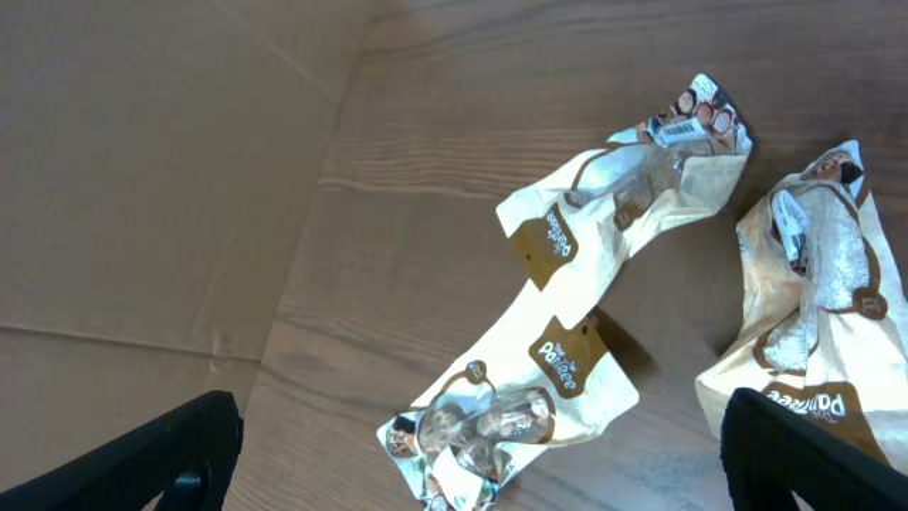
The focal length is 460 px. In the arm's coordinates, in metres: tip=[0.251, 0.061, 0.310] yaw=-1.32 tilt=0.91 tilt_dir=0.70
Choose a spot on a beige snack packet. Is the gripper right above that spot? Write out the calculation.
Beige snack packet: pixel (815, 354)
Going straight down, the gripper lands at: (653, 418)
Offset right in the picture ≈ 0.108 m
Offset up in the picture ≈ 0.039 m
Picture right, in the arm's axes = (cos(yaw), sin(yaw)) = (cos(-1.32), sin(-1.32)) = (0.248, -0.969)
Picture up, in the arm's axes = (-sin(yaw), cos(yaw)) = (0.969, 0.248)
Move = offset right × picture right + offset up × picture up = 0.108 × (0.248, -0.969) + 0.039 × (0.969, 0.248) = (0.065, -0.095) m
Goal = tip + move = (0.251, 0.061) + (0.065, -0.095) = (0.316, -0.034) m
Distance to move = √(0.065² + (-0.095)²) = 0.115 m
Lined up (within 0.02 m)? 0.115 ≥ 0.02, so no
